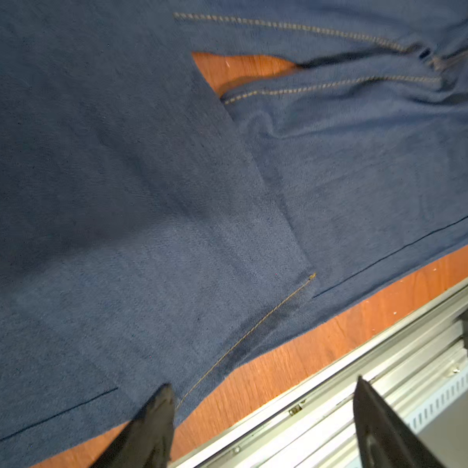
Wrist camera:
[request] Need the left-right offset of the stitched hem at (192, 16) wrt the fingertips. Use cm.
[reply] Looks like 4.4 cm left.
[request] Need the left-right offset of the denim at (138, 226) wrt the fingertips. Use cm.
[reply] Looks like 8.3 cm left.
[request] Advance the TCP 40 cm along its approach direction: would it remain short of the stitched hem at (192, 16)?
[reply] No
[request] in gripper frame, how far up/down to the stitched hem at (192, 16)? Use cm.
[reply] Move the gripper 13.2 cm up.
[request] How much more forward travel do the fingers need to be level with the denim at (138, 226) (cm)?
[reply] Roughly 10.0 cm ahead of the tips.
